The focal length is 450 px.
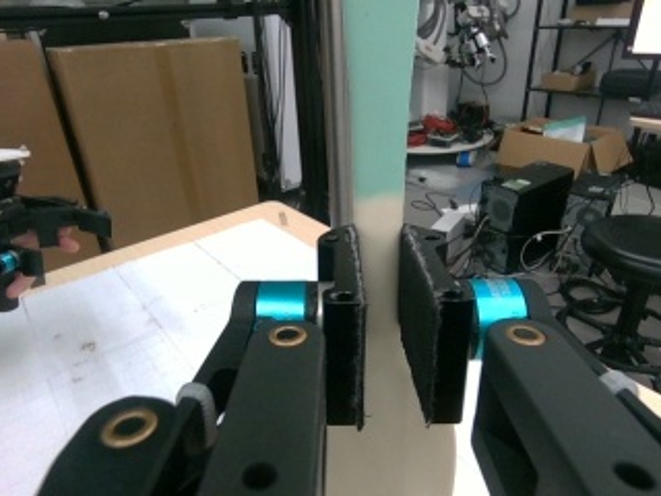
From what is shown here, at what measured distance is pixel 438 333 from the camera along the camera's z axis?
73 millimetres

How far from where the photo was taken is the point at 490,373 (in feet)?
0.212

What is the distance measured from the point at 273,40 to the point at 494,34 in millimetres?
1970

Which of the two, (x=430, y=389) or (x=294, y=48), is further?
(x=294, y=48)

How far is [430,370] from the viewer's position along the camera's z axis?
7.6 centimetres

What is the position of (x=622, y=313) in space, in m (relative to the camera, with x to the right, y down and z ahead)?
(0.816, 0.182, 1.242)

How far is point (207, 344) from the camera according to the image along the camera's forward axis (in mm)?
520

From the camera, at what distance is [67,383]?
474 millimetres

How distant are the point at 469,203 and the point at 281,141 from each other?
1188 mm

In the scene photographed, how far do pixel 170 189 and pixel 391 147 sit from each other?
81.48 inches

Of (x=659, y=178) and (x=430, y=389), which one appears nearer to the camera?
(x=430, y=389)

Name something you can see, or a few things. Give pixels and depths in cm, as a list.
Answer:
- knife (381, 106): 8.9 cm

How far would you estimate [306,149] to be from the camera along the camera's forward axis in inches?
60.44

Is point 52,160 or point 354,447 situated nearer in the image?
point 354,447

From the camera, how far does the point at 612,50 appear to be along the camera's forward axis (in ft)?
9.043

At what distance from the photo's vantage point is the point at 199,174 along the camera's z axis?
207.5cm

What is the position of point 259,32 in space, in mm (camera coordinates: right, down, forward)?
(-236, -716, 1483)

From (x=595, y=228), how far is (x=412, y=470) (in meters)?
1.257
